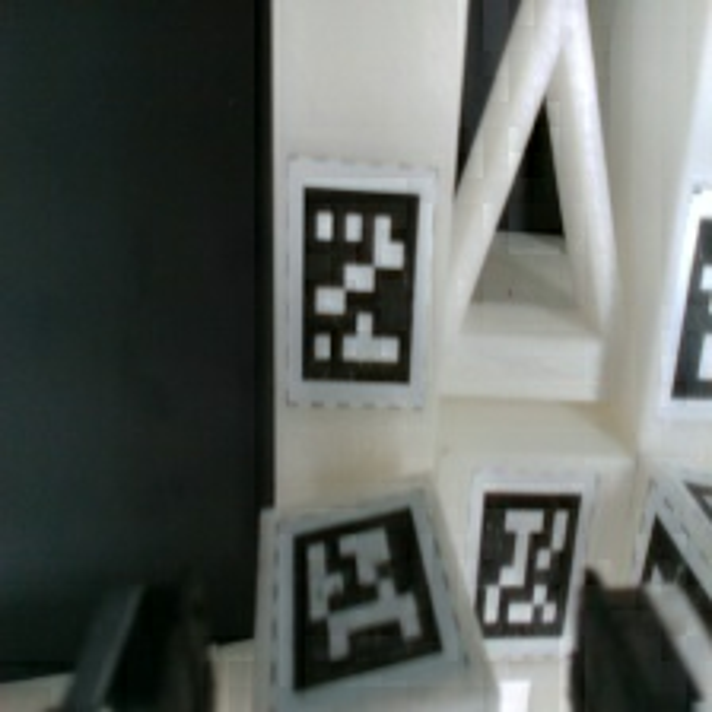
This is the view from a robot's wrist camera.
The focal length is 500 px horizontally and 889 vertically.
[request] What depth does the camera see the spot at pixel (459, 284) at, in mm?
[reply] The spot at pixel (459, 284) is at a depth of 102 millimetres.
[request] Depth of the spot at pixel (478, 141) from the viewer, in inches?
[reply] The estimated depth of the spot at pixel (478, 141) from the camera is 3.9 inches.
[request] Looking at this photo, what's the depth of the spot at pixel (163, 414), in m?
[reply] The spot at pixel (163, 414) is at a depth of 0.200 metres.
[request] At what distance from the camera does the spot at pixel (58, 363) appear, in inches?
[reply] The spot at pixel (58, 363) is at a depth of 7.6 inches.
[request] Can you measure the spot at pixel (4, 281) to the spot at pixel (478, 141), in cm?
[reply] A string stretched from the spot at pixel (4, 281) to the spot at pixel (478, 141) would measure 17.7 centimetres.
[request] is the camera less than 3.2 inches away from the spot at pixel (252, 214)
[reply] No.
